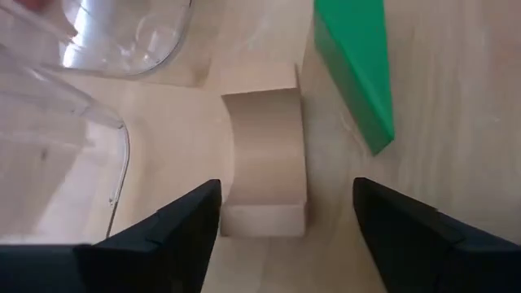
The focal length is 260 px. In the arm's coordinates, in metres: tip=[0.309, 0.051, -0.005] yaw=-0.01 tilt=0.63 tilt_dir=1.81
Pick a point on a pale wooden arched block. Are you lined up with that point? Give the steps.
Pale wooden arched block: pixel (264, 155)
Going straight down, the gripper lands at: (287, 195)
Gap right in the picture: about -0.008 m
Gap up in the picture: about 0.017 m
Picture right, in the arm's axes = (cos(yaw), sin(yaw)) = (cos(-0.01), sin(-0.01)) = (1.000, -0.010)
Picture up, in the arm's axes = (-sin(yaw), cos(yaw)) = (0.010, 1.000)
Move = gap right * picture right + gap up * picture up = -0.008 * (1.000, -0.010) + 0.017 * (0.010, 1.000) = (-0.008, 0.017) m
New position = tip + move = (0.309, 0.051) + (-0.008, 0.017) = (0.301, 0.068) m
Distance to move = sqrt((-0.008)^2 + 0.017^2) = 0.019 m
Lined up (within 0.02 m)? 0.019 < 0.02, so yes
